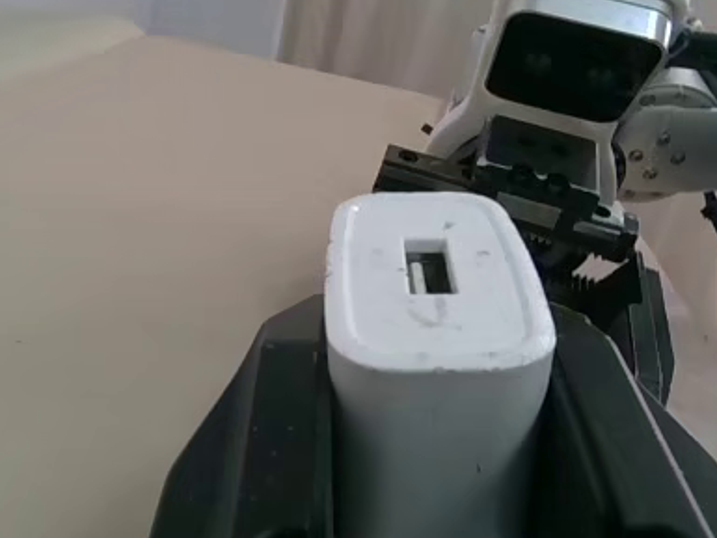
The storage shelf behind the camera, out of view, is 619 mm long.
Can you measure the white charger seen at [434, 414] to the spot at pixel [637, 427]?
18 mm
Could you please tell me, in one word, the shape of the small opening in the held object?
Rectangular
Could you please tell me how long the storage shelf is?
619 mm long
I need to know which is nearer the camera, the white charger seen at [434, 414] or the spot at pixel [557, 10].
the white charger seen at [434, 414]
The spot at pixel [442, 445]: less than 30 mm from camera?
no
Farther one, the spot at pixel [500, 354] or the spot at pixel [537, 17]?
the spot at pixel [537, 17]
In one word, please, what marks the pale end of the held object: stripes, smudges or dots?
Smudges
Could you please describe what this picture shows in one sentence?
A black gripper holds a white, rounded block-like object with a small slot in its end, with another robot arm and gripper behind it over a plain, pale surface.
